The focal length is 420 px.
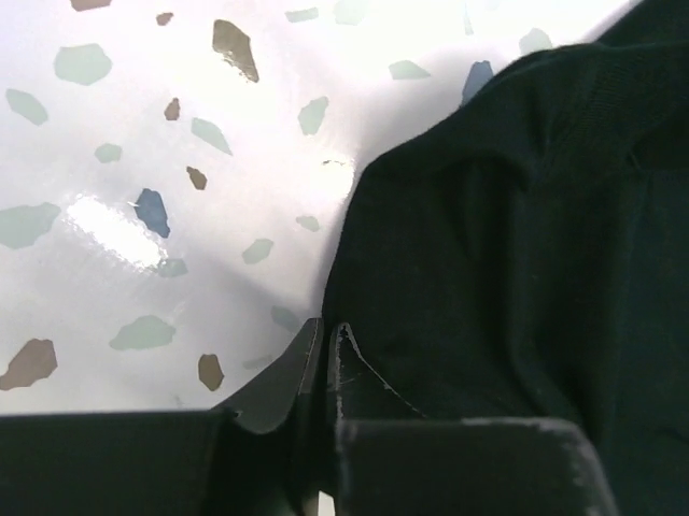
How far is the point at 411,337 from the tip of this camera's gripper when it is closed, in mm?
32

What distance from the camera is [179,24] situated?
4.93 inches

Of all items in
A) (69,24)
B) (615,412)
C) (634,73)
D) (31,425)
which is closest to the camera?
(31,425)

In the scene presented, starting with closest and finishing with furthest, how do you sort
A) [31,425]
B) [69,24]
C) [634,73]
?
1. [31,425]
2. [69,24]
3. [634,73]

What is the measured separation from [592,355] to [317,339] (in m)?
0.12

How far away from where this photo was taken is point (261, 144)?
137 mm

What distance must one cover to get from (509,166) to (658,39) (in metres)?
0.08

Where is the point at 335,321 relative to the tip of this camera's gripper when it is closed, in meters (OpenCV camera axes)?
(0.002, -0.003, 0.002)

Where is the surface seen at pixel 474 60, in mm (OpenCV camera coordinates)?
(44, -72, 148)

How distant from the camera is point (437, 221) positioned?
0.15 m

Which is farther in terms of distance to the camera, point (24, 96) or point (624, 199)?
point (624, 199)

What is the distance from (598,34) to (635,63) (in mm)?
18

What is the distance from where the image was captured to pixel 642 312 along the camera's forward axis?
0.578 feet

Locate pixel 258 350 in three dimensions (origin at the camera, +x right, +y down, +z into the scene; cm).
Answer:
(-3.3, 3.2, 14.9)

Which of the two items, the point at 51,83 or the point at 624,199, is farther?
the point at 624,199

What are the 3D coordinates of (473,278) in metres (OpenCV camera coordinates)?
(0.046, 0.007, 0.159)

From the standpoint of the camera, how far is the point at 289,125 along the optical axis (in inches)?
5.43

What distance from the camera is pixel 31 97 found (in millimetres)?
120

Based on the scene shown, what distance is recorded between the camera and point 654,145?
0.539ft

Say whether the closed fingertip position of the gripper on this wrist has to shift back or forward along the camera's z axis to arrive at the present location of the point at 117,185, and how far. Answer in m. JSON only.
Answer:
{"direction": "back", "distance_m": 0.019}

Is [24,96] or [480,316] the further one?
[480,316]

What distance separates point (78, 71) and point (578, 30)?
17.1cm

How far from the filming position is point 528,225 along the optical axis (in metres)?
0.16

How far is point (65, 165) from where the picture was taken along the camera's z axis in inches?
4.92

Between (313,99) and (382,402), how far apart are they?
101mm

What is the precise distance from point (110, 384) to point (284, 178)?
0.09 m

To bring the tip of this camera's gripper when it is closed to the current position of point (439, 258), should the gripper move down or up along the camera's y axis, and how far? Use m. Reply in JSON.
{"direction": "up", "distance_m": 0.026}
